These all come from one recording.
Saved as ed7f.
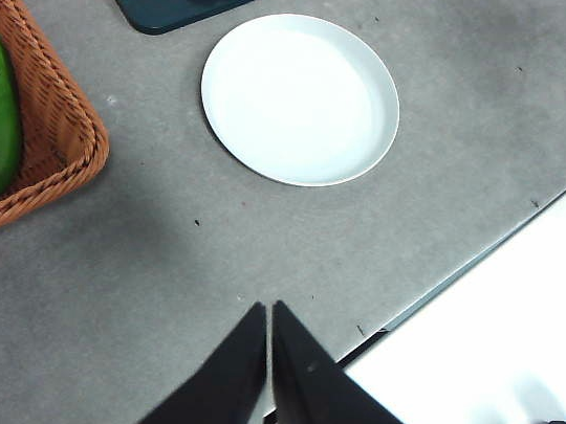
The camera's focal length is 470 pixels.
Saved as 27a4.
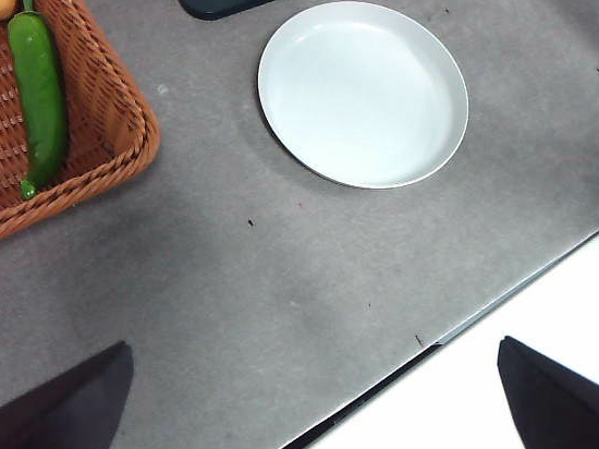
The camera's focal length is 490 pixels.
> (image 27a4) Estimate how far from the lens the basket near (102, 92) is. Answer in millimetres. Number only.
357
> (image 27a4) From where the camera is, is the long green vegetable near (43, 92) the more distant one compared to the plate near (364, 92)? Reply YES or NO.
NO.
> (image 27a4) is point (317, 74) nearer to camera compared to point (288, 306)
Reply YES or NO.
NO.
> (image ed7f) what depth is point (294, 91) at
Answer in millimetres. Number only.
455
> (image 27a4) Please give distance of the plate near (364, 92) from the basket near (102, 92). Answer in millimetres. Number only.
216
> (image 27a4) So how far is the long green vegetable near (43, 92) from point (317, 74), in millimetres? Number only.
218
